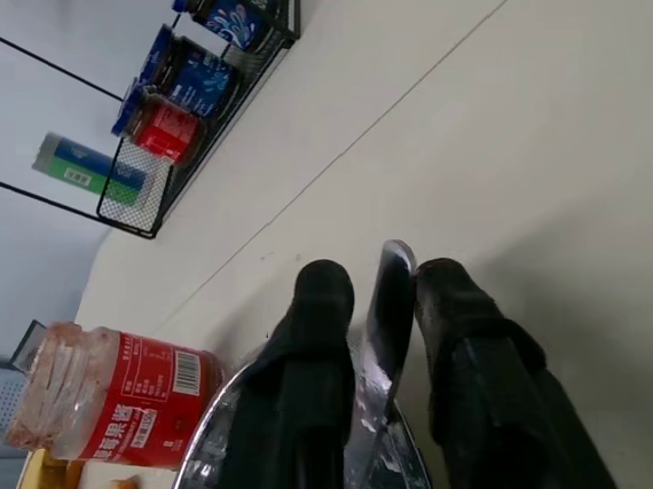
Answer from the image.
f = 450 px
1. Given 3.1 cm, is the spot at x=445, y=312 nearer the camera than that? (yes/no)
No.
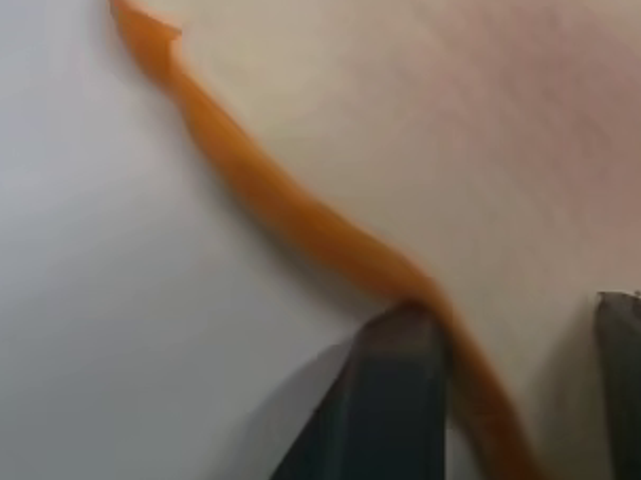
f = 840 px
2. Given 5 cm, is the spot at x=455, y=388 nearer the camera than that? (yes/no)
No.
